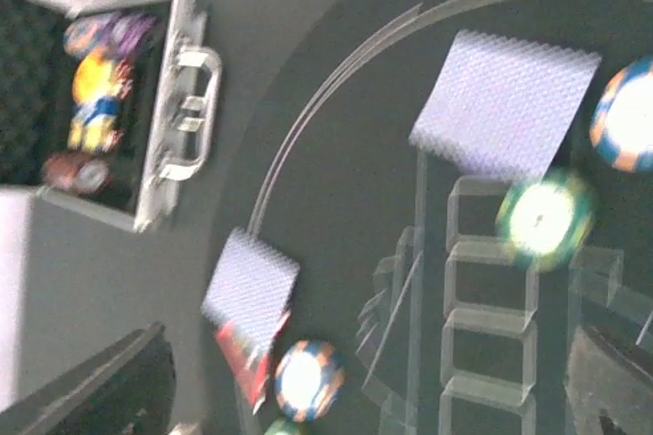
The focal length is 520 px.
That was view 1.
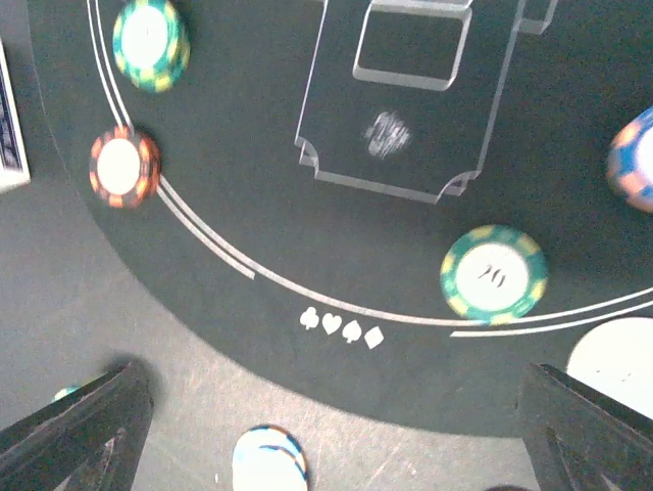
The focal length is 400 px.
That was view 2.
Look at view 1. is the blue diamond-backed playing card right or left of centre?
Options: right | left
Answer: right
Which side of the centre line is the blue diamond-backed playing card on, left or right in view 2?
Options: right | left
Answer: left
